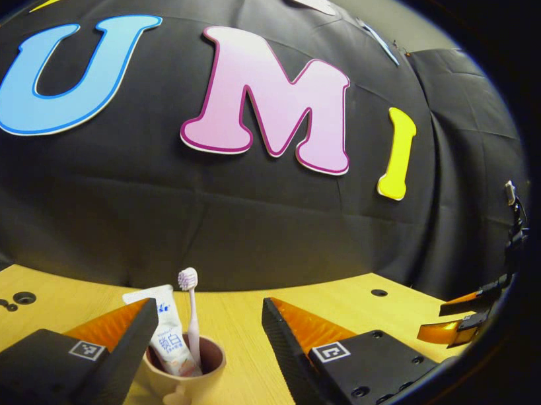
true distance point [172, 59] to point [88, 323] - 38 centimetres.
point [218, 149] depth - 31 centimetres.
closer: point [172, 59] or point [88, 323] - Point [88, 323].
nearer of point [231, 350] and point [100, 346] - Point [100, 346].
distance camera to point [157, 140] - 26 centimetres.
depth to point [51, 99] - 15 centimetres.
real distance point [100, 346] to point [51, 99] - 37 centimetres.
